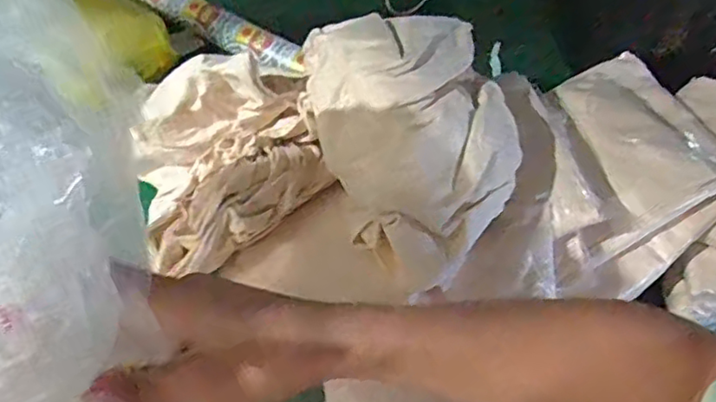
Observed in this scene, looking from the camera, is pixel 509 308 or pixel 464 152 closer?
pixel 509 308

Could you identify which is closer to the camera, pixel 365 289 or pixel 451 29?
pixel 365 289

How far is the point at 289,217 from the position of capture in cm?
59.3

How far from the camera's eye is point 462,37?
595 millimetres

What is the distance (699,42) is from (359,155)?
0.507 m

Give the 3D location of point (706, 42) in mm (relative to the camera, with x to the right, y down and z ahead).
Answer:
(423, -193, 735)

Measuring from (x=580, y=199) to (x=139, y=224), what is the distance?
1.237 feet

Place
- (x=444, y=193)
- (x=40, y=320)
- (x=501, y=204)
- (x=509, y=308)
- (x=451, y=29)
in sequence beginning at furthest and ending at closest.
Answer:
(x=451, y=29), (x=501, y=204), (x=444, y=193), (x=509, y=308), (x=40, y=320)

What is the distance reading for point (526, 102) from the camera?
1.993 feet

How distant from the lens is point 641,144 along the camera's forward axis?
1.983ft

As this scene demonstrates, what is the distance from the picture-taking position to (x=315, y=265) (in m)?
0.540

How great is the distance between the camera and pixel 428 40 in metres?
0.562

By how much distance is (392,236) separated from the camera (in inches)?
19.31

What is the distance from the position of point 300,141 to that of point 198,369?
319 millimetres

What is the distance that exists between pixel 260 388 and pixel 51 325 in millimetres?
94

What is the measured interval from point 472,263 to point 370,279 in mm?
95

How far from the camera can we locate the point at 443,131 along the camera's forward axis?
49.8 centimetres

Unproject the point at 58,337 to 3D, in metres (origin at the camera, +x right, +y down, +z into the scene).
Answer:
(-0.125, 0.057, 0.264)

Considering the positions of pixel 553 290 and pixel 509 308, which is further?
pixel 553 290

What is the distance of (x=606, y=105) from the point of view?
650 millimetres

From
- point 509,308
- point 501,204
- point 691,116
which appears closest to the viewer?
point 509,308

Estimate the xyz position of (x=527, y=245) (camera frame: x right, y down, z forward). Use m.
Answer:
(0.151, 0.040, 0.543)

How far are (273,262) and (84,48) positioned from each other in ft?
0.902
